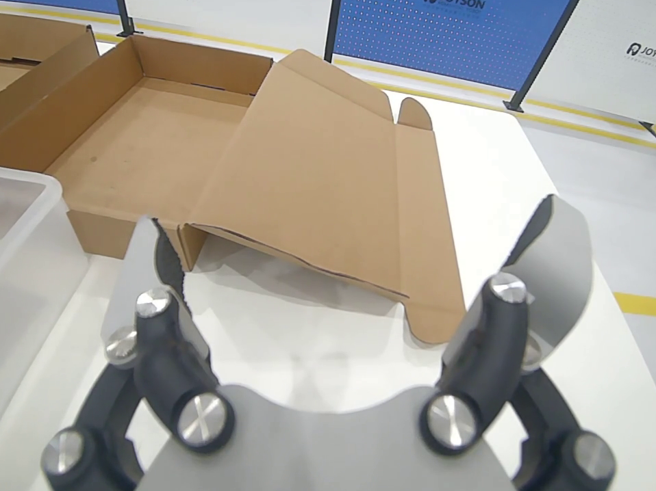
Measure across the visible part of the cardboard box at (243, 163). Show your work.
True size ≈ 48.1 cm
Opposite edges: (29, 106), (447, 218)
Apparent size = √((447 − 29)² + (218 − 106)²) = 433 px
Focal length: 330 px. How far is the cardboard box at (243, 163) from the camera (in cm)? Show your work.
Distance = focal length × true size ÷ apparent size = 330 × 48.1 ÷ 433 = 36.7 cm
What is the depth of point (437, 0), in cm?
206.7
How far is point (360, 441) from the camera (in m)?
0.055
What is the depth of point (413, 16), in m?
2.150
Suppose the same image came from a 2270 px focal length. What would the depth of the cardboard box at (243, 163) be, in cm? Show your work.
Distance = focal length × true size ÷ apparent size = 2270 × 48.1 ÷ 433 = 252.2 cm
